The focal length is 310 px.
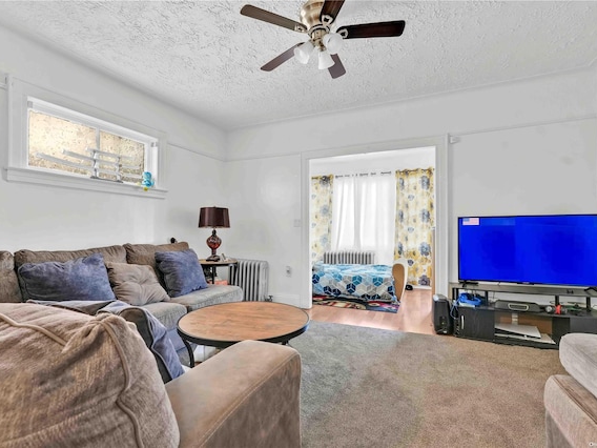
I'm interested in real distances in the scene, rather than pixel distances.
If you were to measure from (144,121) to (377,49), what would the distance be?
2.58 m

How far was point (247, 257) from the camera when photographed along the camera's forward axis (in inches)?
183

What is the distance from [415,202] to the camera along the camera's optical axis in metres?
5.89

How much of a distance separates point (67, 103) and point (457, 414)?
149 inches

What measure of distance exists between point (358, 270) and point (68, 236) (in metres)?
3.84

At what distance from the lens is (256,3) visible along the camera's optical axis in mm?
2108

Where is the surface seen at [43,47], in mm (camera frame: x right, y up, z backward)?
(-2140, 1476, -2502)

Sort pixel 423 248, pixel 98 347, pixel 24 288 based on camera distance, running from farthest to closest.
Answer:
pixel 423 248 > pixel 24 288 > pixel 98 347

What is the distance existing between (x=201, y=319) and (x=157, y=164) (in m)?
2.33

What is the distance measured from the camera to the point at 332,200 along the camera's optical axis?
257 inches

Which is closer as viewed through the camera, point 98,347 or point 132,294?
point 98,347

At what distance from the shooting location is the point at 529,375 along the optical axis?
227 cm

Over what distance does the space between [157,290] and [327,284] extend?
2.86m

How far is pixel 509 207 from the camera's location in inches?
130

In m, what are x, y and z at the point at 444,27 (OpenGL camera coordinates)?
(1.13, 1.52, -2.40)

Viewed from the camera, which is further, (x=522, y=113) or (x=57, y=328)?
(x=522, y=113)

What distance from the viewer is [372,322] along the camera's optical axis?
3.60 m

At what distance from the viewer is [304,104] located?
12.6 ft

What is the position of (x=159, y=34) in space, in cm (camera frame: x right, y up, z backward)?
(-110, 150, -239)

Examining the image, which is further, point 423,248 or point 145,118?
point 423,248

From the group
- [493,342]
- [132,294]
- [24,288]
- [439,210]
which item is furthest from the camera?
[439,210]

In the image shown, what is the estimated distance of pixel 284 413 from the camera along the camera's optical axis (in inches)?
42.5

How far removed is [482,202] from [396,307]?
178 centimetres
